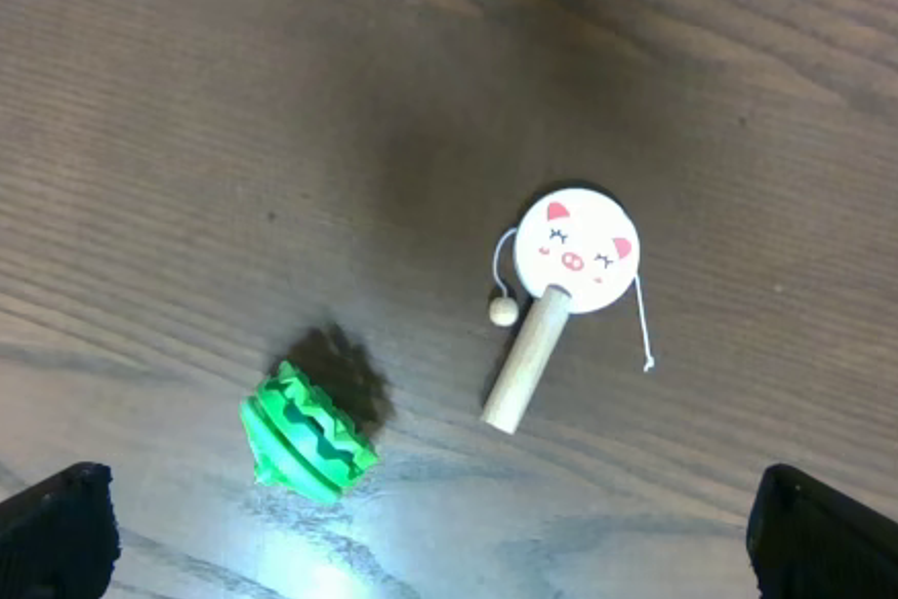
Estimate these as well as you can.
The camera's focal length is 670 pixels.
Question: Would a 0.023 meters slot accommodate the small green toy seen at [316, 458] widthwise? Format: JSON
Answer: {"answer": false}

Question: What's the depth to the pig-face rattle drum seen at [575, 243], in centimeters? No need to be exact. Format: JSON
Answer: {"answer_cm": 27}

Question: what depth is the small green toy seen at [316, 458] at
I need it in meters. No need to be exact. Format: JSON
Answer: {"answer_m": 0.23}

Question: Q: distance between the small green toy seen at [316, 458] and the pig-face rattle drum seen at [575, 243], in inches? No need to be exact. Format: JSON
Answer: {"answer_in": 5}

